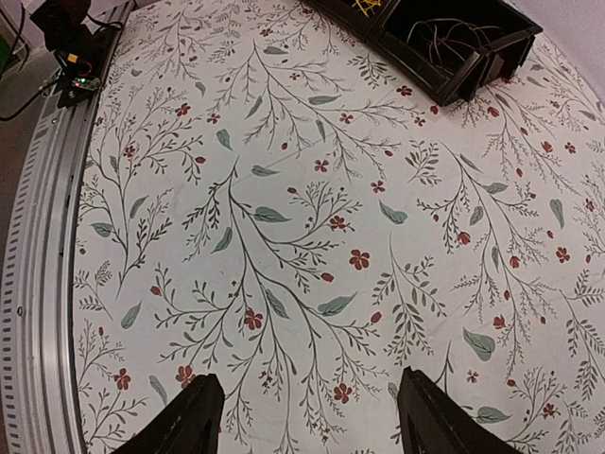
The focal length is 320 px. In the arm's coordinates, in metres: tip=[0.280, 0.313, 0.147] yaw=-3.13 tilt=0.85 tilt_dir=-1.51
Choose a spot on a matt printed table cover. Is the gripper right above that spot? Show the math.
Matt printed table cover: pixel (301, 232)
Where the gripper would land: (319, 371)
Error right in the image ≈ -0.012 m
Error up in the image ≈ 0.112 m
Image right, in the arm's axes = (cos(yaw), sin(yaw)) = (cos(-3.13), sin(-3.13)) = (-1.000, -0.012)
Image up, in the arm's axes = (-sin(yaw), cos(yaw)) = (0.012, -1.000)
Move = error right * image right + error up * image up = -0.012 * (-1.000, -0.012) + 0.112 * (0.012, -1.000) = (0.013, -0.112) m
New position = tip + move = (0.280, 0.313) + (0.013, -0.112) = (0.293, 0.201) m
Length of the move = sqrt(0.013^2 + (-0.112)^2) = 0.113 m
Lined up (within 0.02 m)? 0.113 >= 0.02, so no
